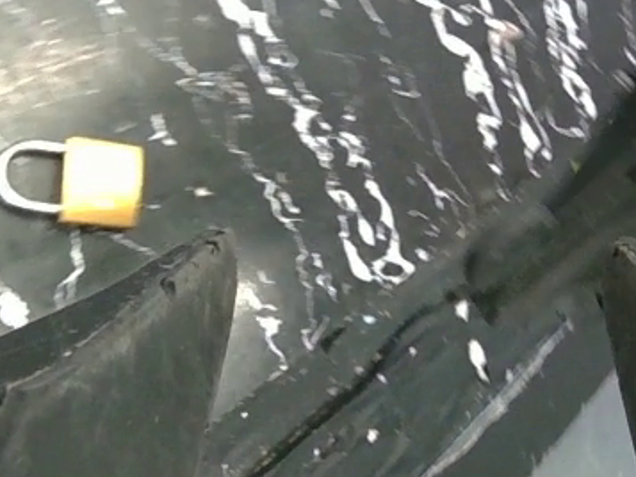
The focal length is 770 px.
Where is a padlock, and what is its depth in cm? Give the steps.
Pixel: (104, 164)
Edges: (62, 223), (72, 138)
Apparent span = sqrt((72 - 62)^2 + (223 - 138)^2) = 86 px
True span ≈ 3.6 cm
Depth = focal length * true span / apparent span = 770 * 3.6 / 86 = 32.2 cm
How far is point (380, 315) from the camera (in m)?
0.430
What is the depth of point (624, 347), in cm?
13.2
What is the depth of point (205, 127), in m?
0.379
